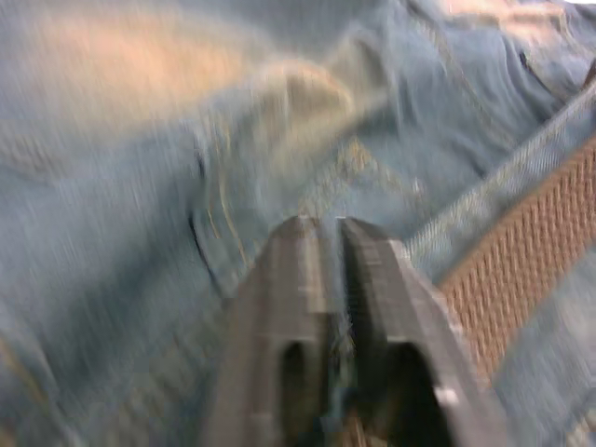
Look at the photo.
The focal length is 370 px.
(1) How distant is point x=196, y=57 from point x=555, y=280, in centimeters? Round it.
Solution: 18 centimeters or so.
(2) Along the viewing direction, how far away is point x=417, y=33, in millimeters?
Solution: I'd say 220 millimeters.
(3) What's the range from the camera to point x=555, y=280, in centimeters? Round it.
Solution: Estimated at 14 centimeters.
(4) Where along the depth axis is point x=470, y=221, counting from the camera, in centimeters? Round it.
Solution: Roughly 13 centimeters.
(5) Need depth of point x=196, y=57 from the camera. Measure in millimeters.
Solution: Looks like 172 millimeters.
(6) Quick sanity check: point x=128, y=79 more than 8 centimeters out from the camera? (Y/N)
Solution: Y.
